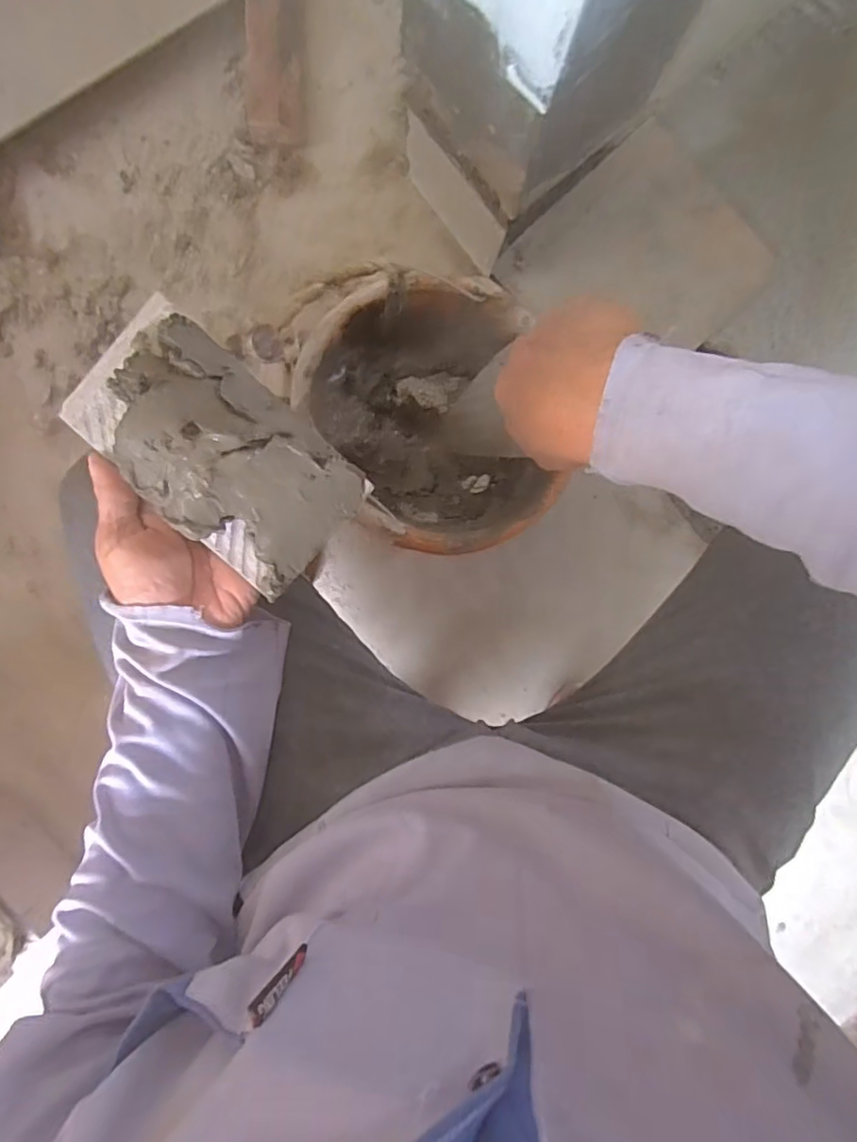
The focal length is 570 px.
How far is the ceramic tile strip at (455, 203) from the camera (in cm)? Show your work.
Endpoints: (407, 110), (488, 275)
True span ≈ 20.9 cm
Span in pixels = √((488 - 407)² + (275 - 110)²) = 184 px
Depth = focal length × true span / span in pixels = 570 × 20.9 / 184 = 64.7 cm
